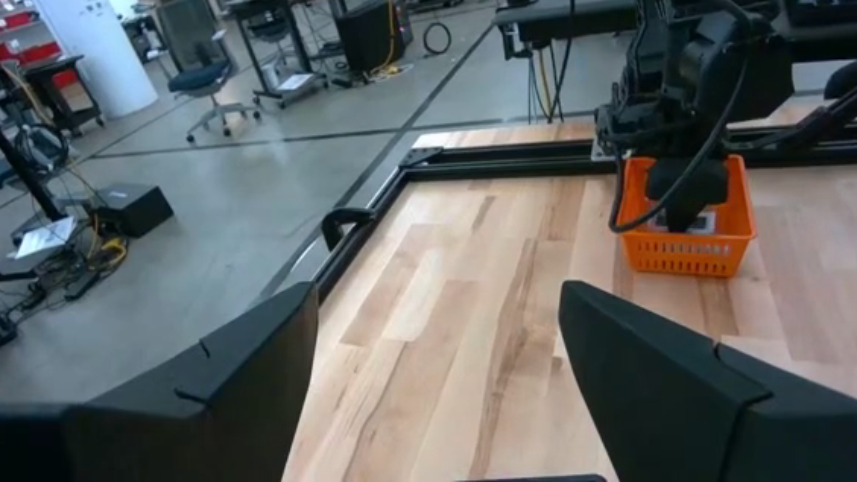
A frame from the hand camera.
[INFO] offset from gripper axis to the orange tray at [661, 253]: right by 24 cm, down by 14 cm
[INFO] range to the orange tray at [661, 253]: 47 cm
